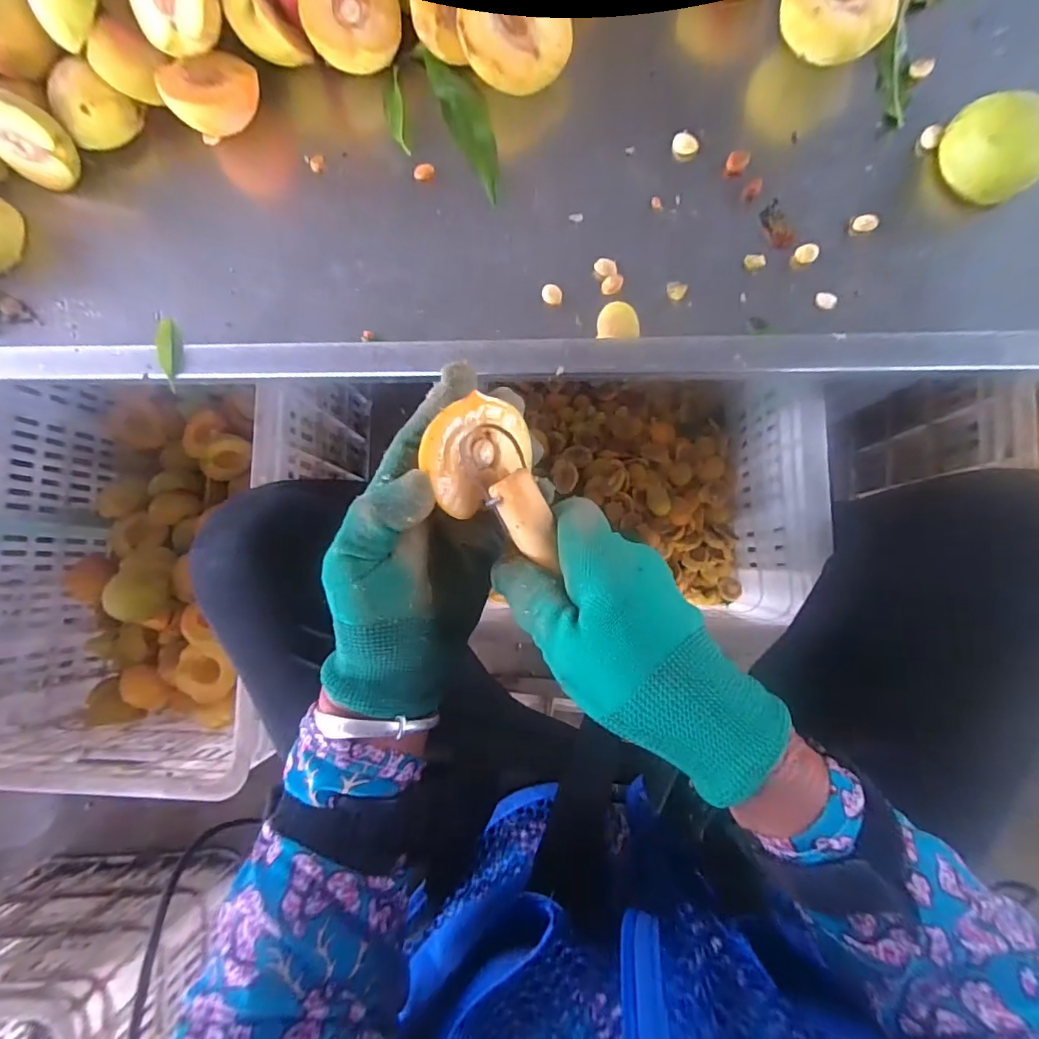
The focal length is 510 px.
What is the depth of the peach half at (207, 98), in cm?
38.4
